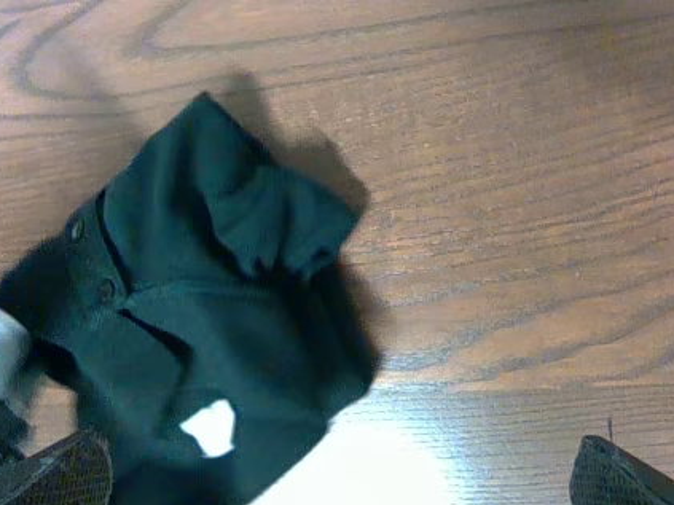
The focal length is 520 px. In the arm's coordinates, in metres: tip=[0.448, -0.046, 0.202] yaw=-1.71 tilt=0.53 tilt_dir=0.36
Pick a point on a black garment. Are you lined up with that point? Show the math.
Black garment: pixel (180, 303)
Going straight down, the gripper lands at: (440, 355)
Offset right in the picture ≈ -0.141 m
Offset up in the picture ≈ 0.030 m
Picture right, in the arm's axes = (cos(yaw), sin(yaw)) = (cos(-1.71), sin(-1.71)) = (-0.139, -0.990)
Picture up, in the arm's axes = (-sin(yaw), cos(yaw)) = (0.990, -0.139)
Move = offset right × picture right + offset up × picture up = -0.141 × (-0.139, -0.990) + 0.030 × (0.990, -0.139) = (0.049, 0.135) m
New position = tip + move = (0.448, -0.046) + (0.049, 0.135) = (0.497, 0.089) m
Distance to move = √(0.049² + 0.135²) = 0.144 m
Lined up (within 0.02 m)? 0.144 ≥ 0.02, so no
